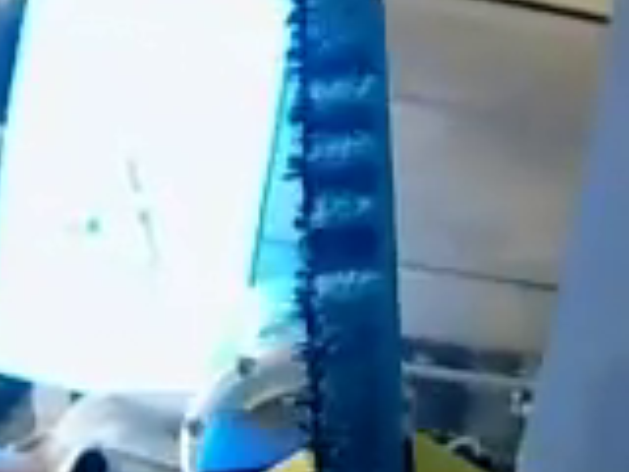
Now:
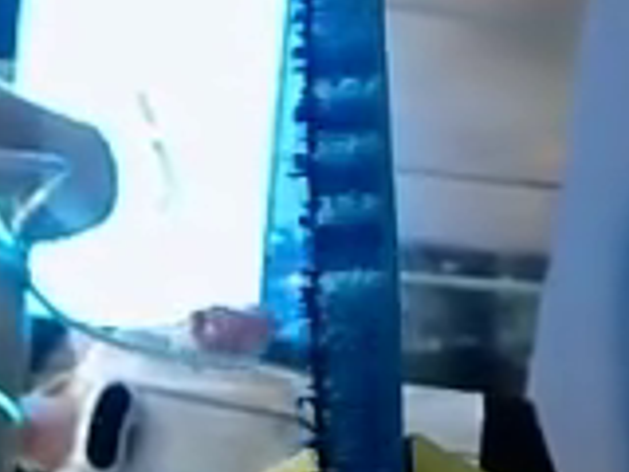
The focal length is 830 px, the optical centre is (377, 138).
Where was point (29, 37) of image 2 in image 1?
[21, 93]
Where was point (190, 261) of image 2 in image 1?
[168, 332]
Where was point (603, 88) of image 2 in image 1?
[612, 170]
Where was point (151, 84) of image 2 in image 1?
[141, 153]
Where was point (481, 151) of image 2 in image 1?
[477, 248]
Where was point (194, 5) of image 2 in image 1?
[189, 79]
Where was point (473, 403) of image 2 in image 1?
out of view
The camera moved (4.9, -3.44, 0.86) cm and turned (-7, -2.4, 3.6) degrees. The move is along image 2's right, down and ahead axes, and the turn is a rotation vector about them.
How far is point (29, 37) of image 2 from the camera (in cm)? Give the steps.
Same point in image 1: (21, 93)
Lens distortion: too large to triangulate
Depth ≈ 184.1 cm
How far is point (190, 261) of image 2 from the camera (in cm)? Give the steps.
Same point in image 1: (168, 332)
Lens distortion: too large to triangulate
Depth ≈ 195.3 cm
